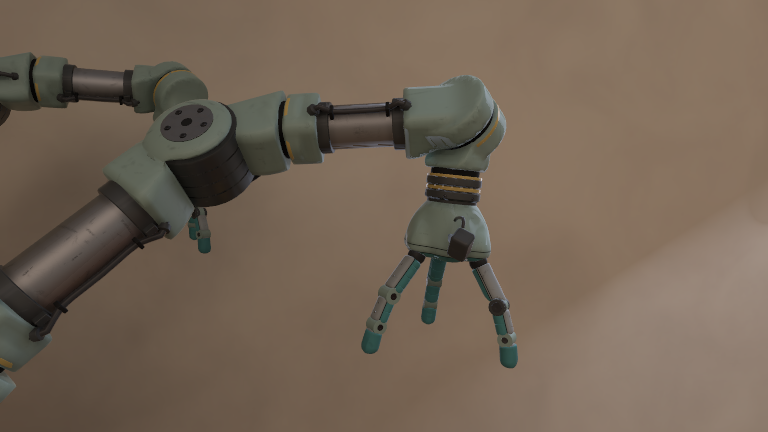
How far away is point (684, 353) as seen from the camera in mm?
1370

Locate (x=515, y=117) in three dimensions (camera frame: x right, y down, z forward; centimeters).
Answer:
(31.7, -23.8, 120.9)

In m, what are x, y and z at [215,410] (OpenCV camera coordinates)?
(-0.381, 0.440, 1.134)

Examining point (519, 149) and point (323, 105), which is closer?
point (323, 105)

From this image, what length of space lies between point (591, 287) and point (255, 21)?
103.3 centimetres

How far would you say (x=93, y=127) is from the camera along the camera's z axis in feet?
3.380

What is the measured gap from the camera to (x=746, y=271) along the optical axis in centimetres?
138.4

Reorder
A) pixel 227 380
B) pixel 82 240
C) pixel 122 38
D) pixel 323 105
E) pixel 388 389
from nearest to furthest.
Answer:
pixel 82 240 → pixel 323 105 → pixel 122 38 → pixel 227 380 → pixel 388 389

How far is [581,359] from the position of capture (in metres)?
1.308

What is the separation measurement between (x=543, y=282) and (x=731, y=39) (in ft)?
2.643

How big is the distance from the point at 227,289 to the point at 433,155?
2.421ft

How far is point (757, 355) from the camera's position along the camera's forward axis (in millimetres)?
1419

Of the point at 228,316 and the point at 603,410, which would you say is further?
the point at 603,410

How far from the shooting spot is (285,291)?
1.140 m

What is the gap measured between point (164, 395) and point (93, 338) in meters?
0.195

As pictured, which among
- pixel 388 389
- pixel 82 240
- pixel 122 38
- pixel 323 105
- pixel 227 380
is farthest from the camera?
pixel 388 389

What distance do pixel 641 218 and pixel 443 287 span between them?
1.834 feet

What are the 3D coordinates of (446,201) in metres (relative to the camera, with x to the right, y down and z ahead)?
(0.065, -0.015, 0.519)

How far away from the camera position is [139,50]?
1034 mm

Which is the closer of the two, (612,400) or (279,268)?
(279,268)

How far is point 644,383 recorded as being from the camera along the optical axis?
1.353 metres

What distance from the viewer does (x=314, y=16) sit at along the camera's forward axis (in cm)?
109.5

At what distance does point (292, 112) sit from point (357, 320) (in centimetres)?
75.1
